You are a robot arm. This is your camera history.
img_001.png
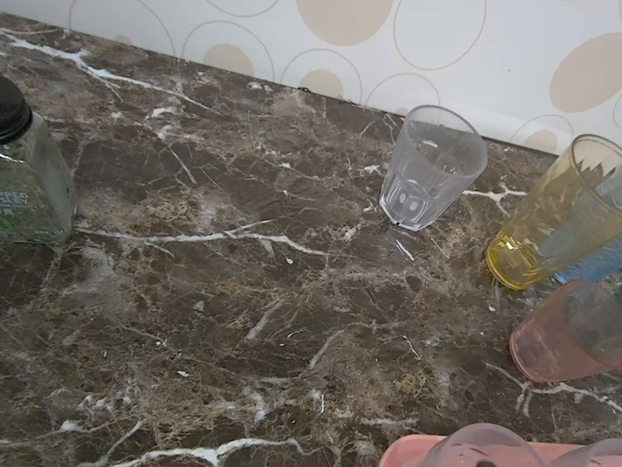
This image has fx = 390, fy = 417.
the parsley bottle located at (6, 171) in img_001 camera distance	26.0 centimeters.
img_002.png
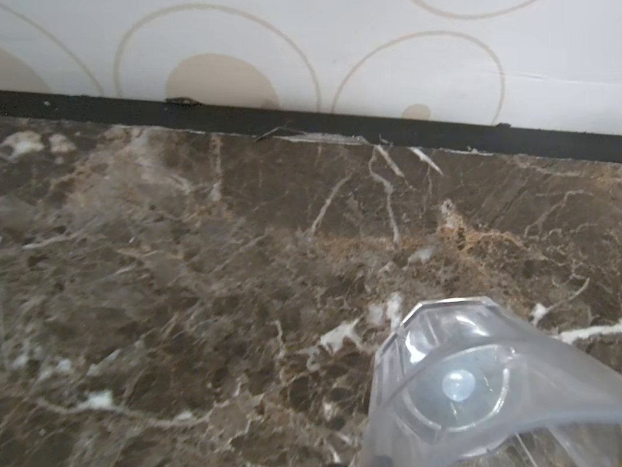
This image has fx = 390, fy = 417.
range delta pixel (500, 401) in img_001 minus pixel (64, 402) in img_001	5.6 centimeters.
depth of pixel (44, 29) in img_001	43.8 centimeters.
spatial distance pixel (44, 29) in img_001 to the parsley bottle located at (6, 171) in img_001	24.8 centimeters.
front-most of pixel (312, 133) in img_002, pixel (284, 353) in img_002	Pixel (284, 353) in img_002.
